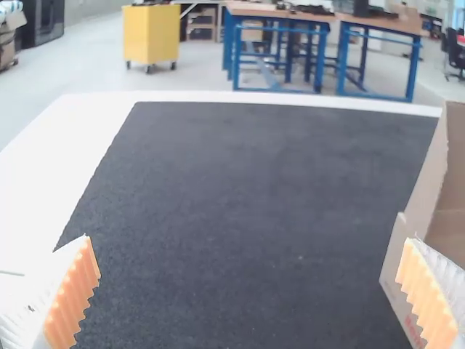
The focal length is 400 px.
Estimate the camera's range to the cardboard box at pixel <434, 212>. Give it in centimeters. 26.1 cm.
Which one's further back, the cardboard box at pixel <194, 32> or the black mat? The cardboard box.
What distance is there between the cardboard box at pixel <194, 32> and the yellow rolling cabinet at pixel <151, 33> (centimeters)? 236.2 cm.
